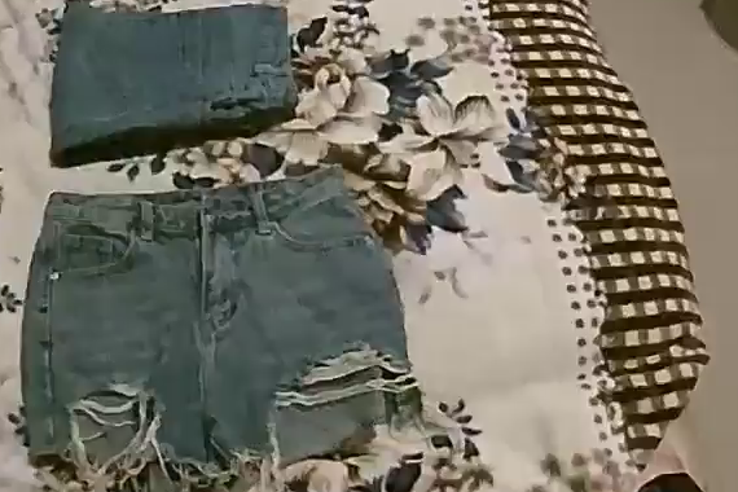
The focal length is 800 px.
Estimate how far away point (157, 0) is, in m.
1.09
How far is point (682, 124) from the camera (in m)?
1.63
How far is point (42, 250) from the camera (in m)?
0.89
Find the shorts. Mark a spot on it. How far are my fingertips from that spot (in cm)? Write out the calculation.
Where the fingertips would meet: pixel (298, 466), depth ≈ 12.9 cm
Shorts: pixel (197, 332), depth ≈ 83.5 cm
Ahead = object depth − fingertip depth = 83.5 − 12.9 = 70.6 cm
Right of the fingertips ≈ -10.1 cm
Down from the fingertips ≈ 5.3 cm
Distance = √(ahead² + right² + down²) = √(70.6² + (-10.1)² + 5.3²) = 71.5 cm
